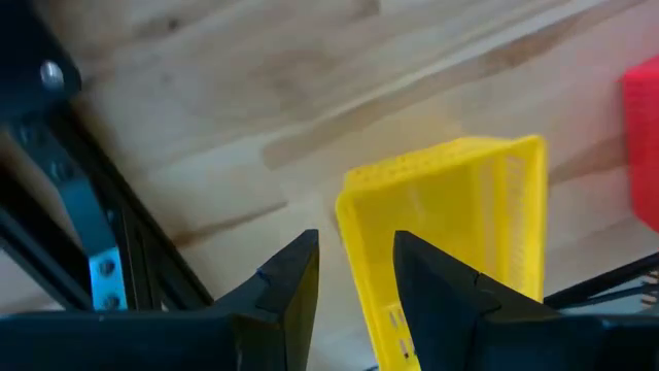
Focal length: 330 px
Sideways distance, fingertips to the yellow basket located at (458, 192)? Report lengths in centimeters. 8.1 centimeters to the right
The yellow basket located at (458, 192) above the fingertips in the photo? yes
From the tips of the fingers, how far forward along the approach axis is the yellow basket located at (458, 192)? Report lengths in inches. 5.1 inches
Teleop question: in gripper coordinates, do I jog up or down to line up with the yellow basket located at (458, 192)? down
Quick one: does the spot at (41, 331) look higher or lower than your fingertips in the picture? lower
